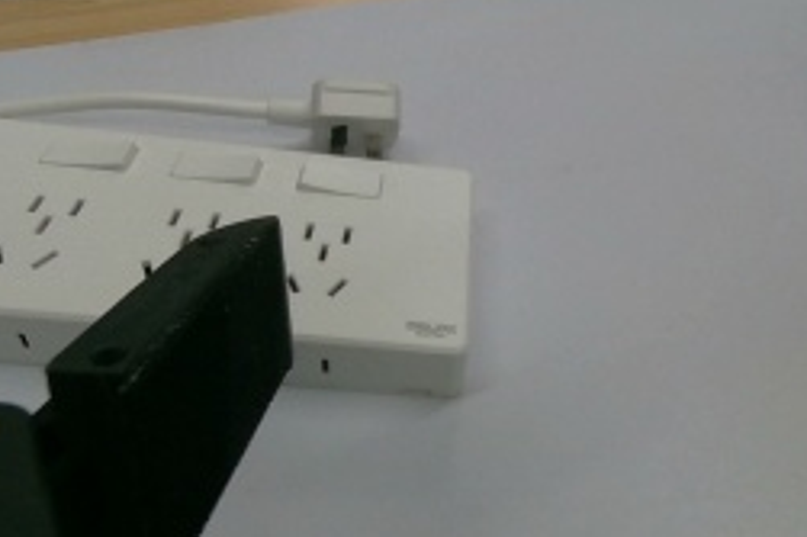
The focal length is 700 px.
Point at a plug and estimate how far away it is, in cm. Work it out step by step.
Location: (355, 104)
Opposite edges: (313, 118), (397, 118)
Span in pixels = 397 - 313 = 84 px
Actual span ≈ 3.3 cm
Distance = focal length × actual span / span in pixels = 700 × 3.3 / 84 = 27.5 cm
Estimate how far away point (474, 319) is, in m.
0.250
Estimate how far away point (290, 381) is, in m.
0.218
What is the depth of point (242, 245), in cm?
8.9
